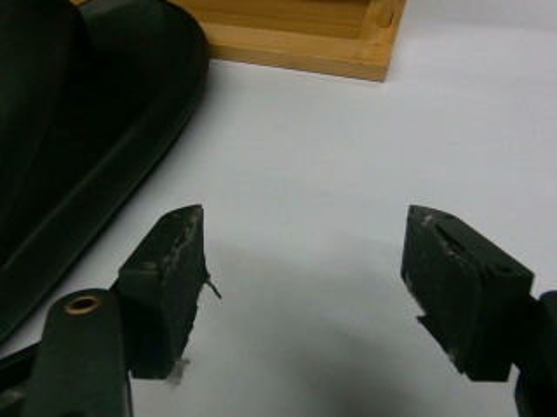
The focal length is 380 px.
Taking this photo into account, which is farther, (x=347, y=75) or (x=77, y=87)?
(x=347, y=75)

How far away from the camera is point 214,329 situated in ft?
0.427

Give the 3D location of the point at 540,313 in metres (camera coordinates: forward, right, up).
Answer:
(0.066, 0.045, -0.018)

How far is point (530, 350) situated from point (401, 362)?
2.35 inches

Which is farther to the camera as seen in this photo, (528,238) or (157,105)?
(157,105)

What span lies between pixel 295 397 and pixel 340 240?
58 millimetres

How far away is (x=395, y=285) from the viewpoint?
13.5cm

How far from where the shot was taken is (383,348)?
12.3 cm

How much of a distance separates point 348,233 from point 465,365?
3.03 inches

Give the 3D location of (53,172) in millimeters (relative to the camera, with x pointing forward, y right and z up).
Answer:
(139, -84, 13)

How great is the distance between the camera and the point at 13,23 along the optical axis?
128 millimetres

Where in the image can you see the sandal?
(33, 164)

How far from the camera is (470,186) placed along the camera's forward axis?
157 millimetres

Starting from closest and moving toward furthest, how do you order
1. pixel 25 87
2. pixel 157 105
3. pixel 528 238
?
pixel 25 87 < pixel 528 238 < pixel 157 105

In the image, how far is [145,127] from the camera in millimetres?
157

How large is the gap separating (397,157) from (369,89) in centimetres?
4.7

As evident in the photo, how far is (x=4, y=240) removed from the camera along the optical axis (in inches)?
4.67

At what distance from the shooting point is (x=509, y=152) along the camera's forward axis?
6.51 inches
